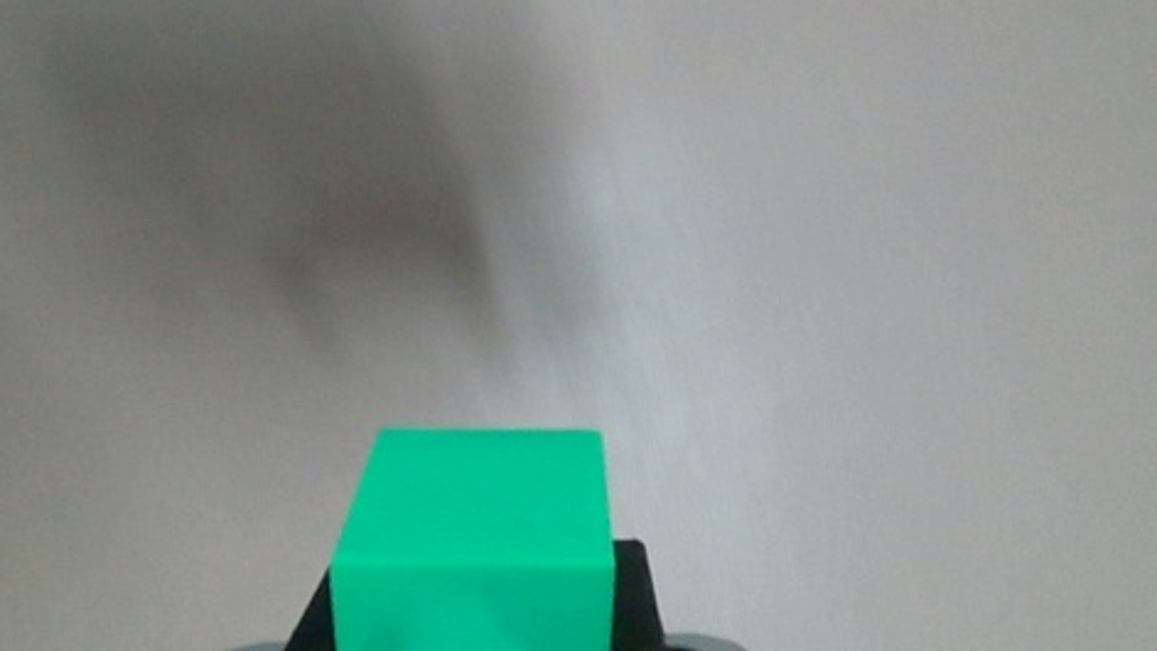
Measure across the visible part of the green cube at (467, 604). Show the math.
Physical size ≈ 3.5 cm
Endpoints: (332, 604), (612, 604)
Size in pixels = 612 - 332 = 280 px
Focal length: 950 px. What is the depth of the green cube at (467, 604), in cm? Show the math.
Distance from the camera = focal length * physical size / size in pixels = 950 * 3.5 / 280 = 11.9 cm
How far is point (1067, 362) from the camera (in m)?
0.265
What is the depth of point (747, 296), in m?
0.257
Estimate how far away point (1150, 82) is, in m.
0.258
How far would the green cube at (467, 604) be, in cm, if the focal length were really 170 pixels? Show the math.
Distance from the camera = focal length * physical size / size in pixels = 170 * 3.5 / 280 = 2.1 cm
